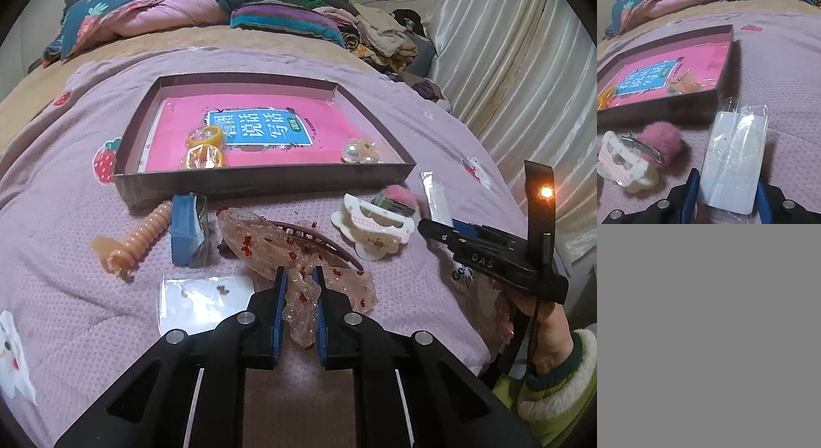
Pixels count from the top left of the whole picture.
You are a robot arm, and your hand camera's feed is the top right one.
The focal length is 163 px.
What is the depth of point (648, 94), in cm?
21.6
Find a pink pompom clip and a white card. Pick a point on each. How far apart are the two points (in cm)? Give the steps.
Pink pompom clip: at (661, 142), depth: about 11.9 cm
White card: at (735, 155), depth: about 11.2 cm
Offset in the image plane: about 5.7 cm
Depth offset = 11.9 - 11.2 = 0.7 cm
Straight-line distance = sqrt(offset in the image plane^2 + depth offset^2) = sqrt(5.7^2 + 0.7^2) = 5.7 cm
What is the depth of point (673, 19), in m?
0.664
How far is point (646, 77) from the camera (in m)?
0.249
